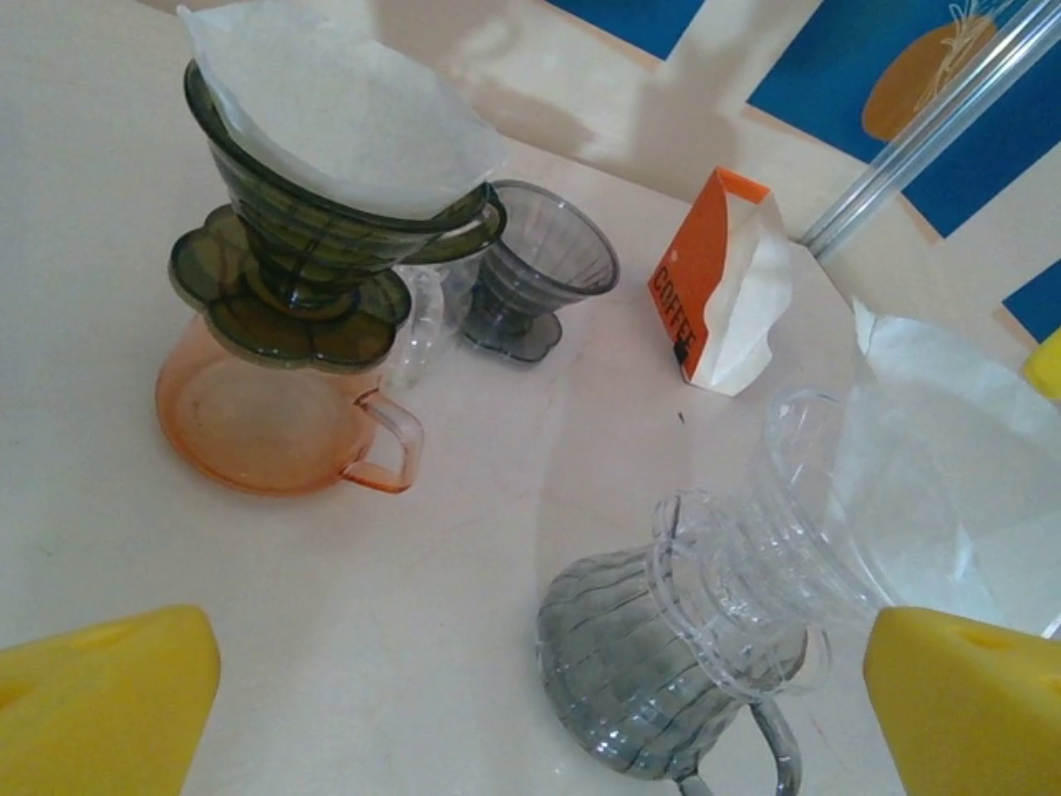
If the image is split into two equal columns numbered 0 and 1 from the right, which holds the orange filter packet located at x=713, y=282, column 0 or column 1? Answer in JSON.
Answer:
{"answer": "column 0"}
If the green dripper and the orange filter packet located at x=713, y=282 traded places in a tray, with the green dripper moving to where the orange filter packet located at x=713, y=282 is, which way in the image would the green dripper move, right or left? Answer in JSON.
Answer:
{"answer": "right"}
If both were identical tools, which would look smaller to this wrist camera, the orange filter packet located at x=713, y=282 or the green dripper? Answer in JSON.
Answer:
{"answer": "the orange filter packet"}
